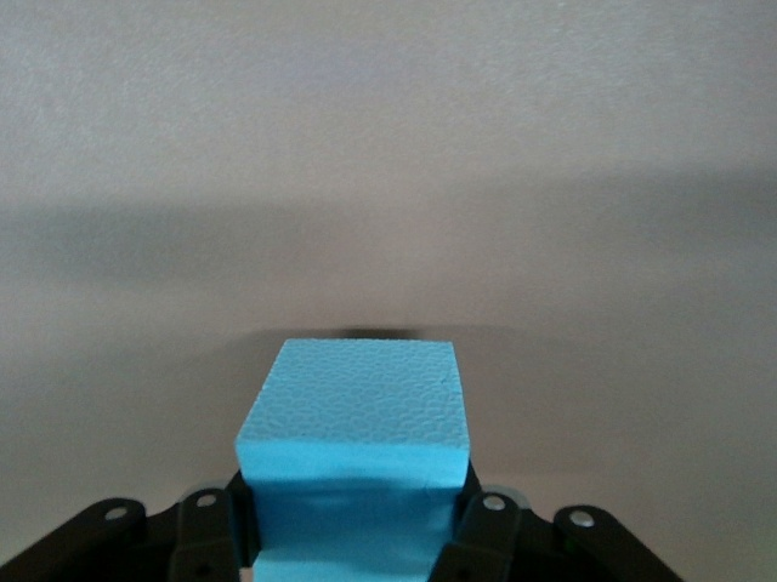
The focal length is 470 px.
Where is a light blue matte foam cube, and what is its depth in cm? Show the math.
Pixel: (352, 445)
Edge pixels: (239, 460), (468, 460)
Size in pixels = 468 - 239 = 229 px
Real size ≈ 5.6 cm
Depth = focal length × real size / size in pixels = 470 × 5.6 / 229 = 11.5 cm
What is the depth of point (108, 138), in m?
0.168
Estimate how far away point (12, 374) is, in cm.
19.9
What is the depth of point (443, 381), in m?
0.139
